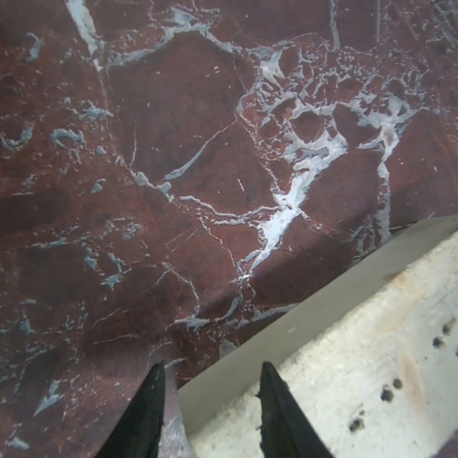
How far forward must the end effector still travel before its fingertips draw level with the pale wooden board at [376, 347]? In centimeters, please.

2.6 cm

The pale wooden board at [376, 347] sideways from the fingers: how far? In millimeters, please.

81 mm right

